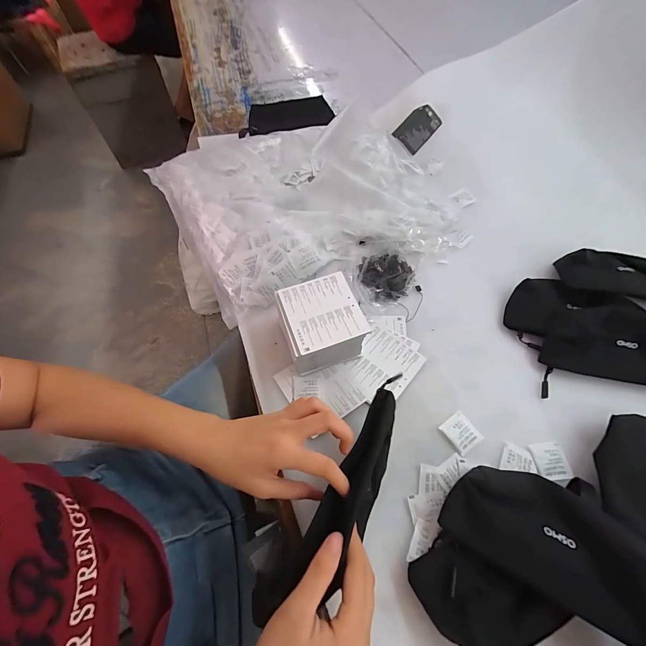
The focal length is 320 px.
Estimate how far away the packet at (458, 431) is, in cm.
39.3
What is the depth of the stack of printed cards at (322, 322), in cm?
42.7
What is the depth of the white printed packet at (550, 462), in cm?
37.9
